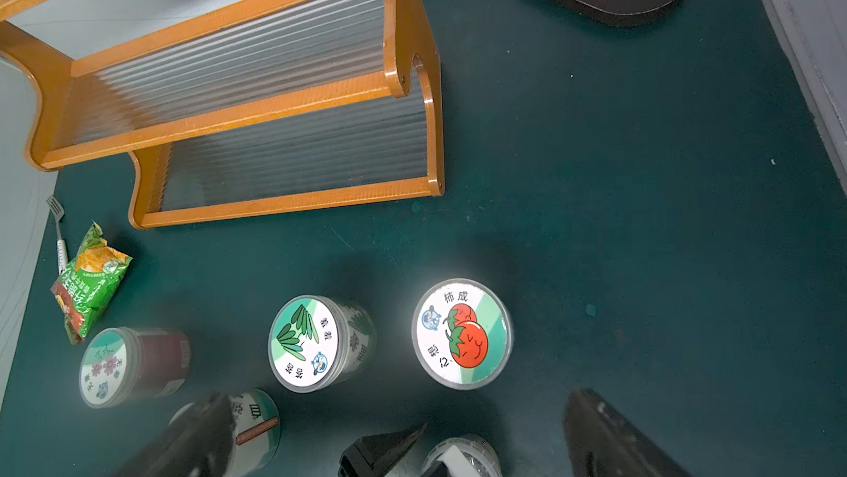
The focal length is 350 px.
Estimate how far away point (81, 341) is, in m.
0.56
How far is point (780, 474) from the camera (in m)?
0.27
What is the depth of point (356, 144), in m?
0.49
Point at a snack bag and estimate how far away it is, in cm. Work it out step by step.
Pixel: (85, 286)
Opposite edges: (64, 270), (110, 299)
Apparent size = sqrt((110 - 64)^2 + (299 - 270)^2) = 54 px
True size ≈ 8.7 cm
Depth = focal length * true size / apparent size = 350 * 8.7 / 54 = 56.4 cm
